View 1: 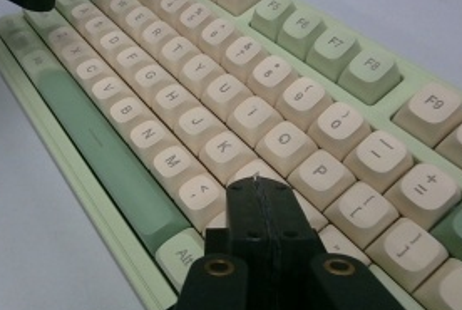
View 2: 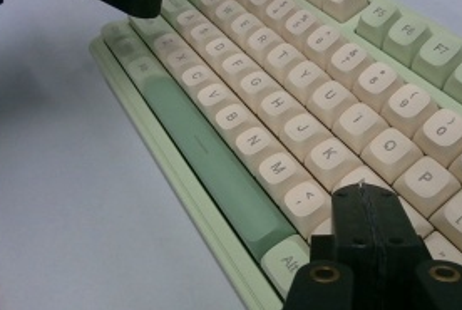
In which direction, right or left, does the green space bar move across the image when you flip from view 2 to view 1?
Left
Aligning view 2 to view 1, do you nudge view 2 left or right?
Left
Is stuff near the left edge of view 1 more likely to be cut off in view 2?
No
